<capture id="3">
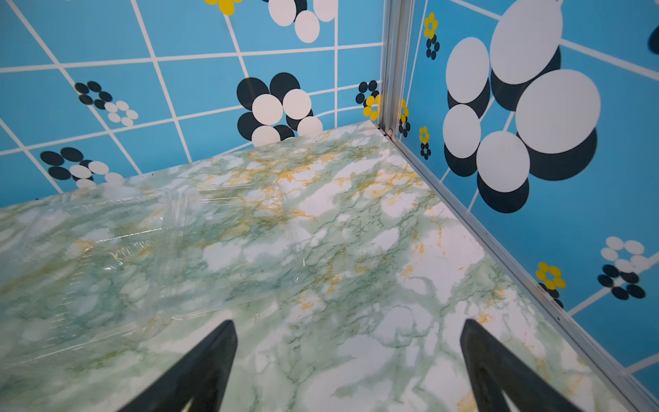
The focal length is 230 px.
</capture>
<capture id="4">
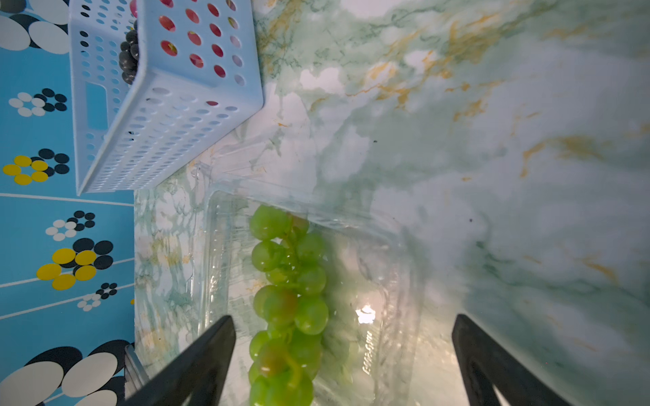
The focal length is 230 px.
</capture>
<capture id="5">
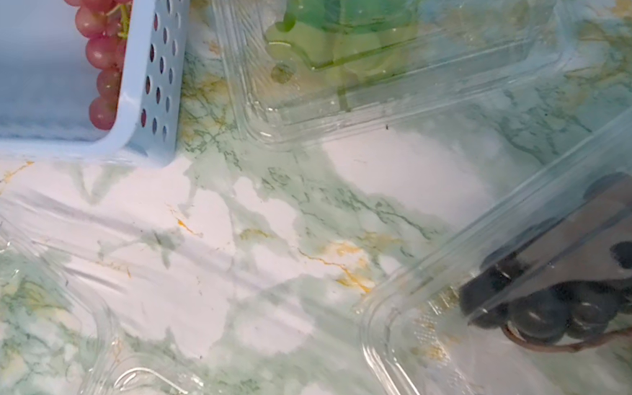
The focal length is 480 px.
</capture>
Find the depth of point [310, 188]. approximately 0.256 m
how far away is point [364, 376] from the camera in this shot approximately 0.245 m
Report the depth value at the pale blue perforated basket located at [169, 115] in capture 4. approximately 0.177 m
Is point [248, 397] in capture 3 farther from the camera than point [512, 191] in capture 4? yes
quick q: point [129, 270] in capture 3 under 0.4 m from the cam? yes
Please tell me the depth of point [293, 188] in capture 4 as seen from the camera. approximately 0.172 m
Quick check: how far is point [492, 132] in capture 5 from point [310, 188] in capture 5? approximately 0.090 m
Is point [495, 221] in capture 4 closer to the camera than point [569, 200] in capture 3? yes
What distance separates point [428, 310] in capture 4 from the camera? approximately 0.115 m
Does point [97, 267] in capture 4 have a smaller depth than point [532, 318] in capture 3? no
